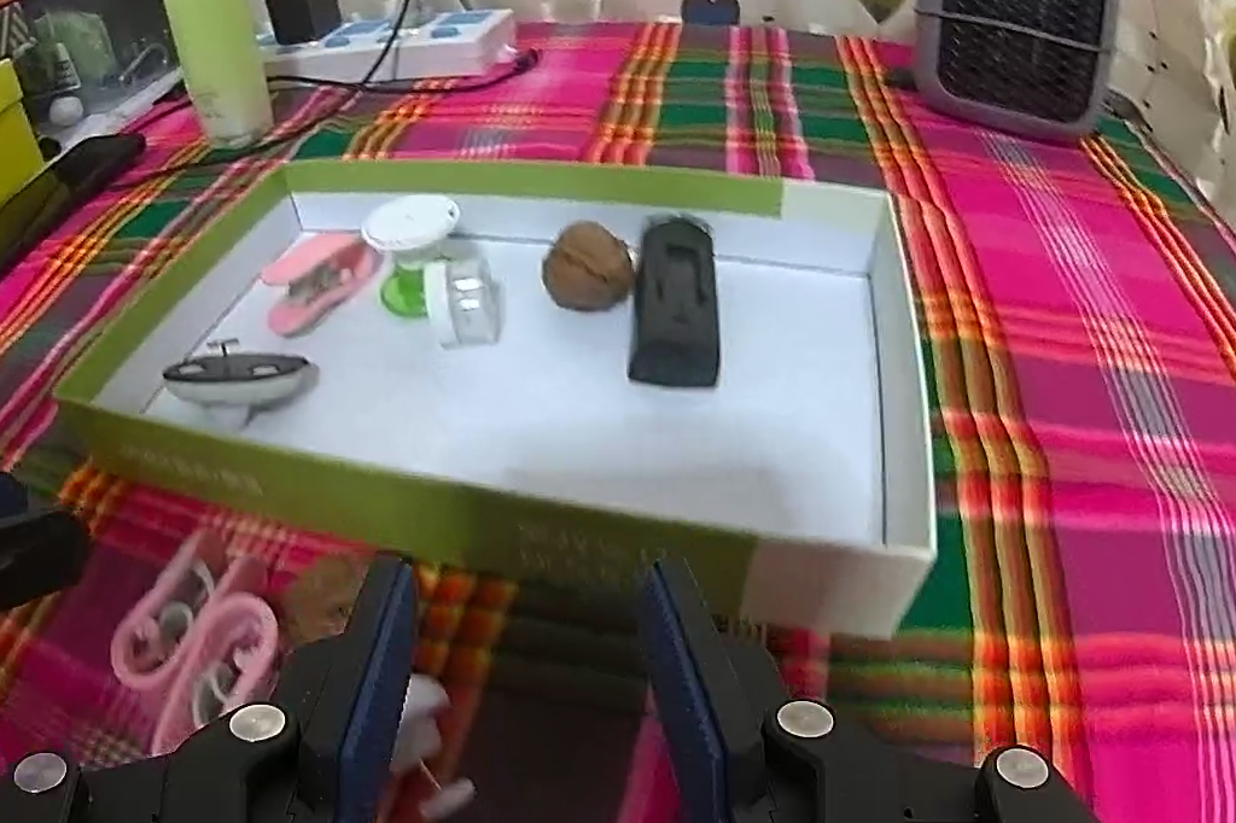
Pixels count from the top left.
Consider two statements: the dark phone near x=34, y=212 is to the right of the green bottle near x=222, y=65, and the dark phone is to the left of the green bottle near x=222, y=65. Which statement holds, the first claim or the second claim?
Answer: the second claim
Relative to the dark phone, is steering to the left a move toward or away from it?
Answer: toward
Which arrow key, left or right, moves a cursor on this image from the power strip toward the green bottle near x=222, y=65?
Answer: left
If the only one of the walnut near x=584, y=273 and the power strip left unmoved is the one nearest the lens, is the walnut left unmoved?
Answer: yes
If the camera focused exactly on the walnut, would the dark phone be blurred because it lies in front of the focus or behind the focus?
Answer: behind the focus
In pixel coordinates with the origin at the top-left and y increasing downward, which has the larger y value: the power strip or the walnut?
Answer: the walnut
